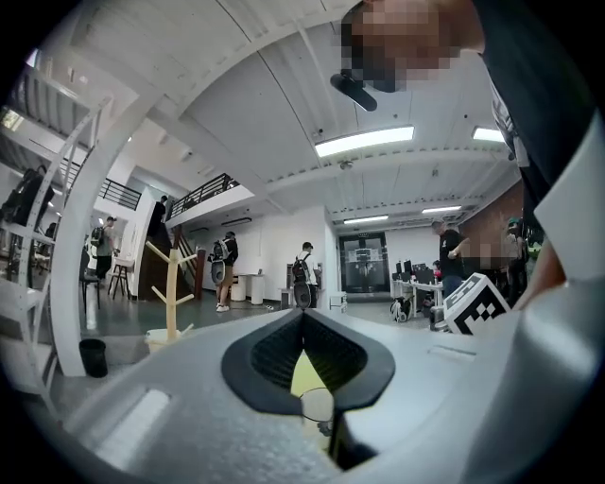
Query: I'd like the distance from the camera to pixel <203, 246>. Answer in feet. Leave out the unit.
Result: 19.5
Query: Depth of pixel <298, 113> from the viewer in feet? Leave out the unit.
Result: 5.4
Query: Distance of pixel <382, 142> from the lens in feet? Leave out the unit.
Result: 5.1
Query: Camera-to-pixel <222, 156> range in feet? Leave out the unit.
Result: 6.9
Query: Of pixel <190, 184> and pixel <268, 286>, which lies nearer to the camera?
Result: pixel <268, 286>
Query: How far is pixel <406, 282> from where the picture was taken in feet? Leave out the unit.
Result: 11.1
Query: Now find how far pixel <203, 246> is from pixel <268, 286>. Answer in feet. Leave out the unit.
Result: 13.8
